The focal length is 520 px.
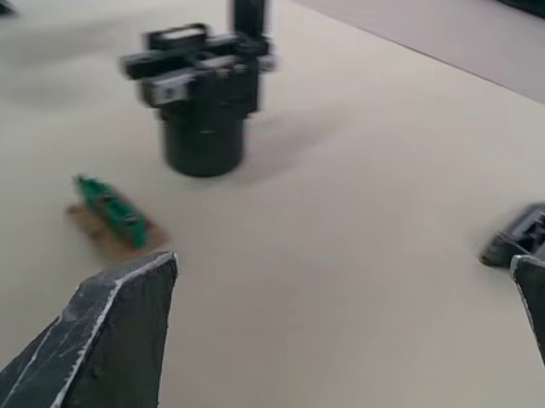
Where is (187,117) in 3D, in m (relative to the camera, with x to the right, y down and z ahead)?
(-0.041, -0.042, 0.260)

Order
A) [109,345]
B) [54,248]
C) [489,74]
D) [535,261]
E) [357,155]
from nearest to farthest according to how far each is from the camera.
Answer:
1. [109,345]
2. [535,261]
3. [54,248]
4. [357,155]
5. [489,74]

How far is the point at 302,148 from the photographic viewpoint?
1.009 ft

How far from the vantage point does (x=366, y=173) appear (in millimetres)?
291

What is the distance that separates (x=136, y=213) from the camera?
0.779 ft

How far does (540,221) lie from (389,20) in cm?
30.4

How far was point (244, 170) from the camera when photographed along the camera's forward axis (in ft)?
0.947

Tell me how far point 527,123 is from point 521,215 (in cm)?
12.8

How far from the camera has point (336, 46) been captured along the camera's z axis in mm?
429

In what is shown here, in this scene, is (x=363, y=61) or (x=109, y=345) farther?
(x=363, y=61)

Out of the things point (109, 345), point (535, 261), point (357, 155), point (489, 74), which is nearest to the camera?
point (109, 345)

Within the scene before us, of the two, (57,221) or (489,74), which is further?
(489,74)

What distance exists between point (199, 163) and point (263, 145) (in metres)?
0.048

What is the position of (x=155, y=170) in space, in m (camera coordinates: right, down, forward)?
(-0.062, -0.018, 0.284)

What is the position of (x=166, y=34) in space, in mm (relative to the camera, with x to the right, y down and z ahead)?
(-52, -84, 263)

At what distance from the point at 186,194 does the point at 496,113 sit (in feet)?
0.749

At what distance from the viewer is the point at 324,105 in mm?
349

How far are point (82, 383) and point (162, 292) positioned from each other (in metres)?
0.035

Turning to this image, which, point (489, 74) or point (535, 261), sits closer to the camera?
point (535, 261)

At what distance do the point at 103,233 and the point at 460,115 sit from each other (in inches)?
9.67

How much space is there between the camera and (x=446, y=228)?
0.837ft

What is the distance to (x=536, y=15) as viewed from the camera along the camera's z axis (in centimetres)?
52.6

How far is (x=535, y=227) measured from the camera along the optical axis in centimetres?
24.0
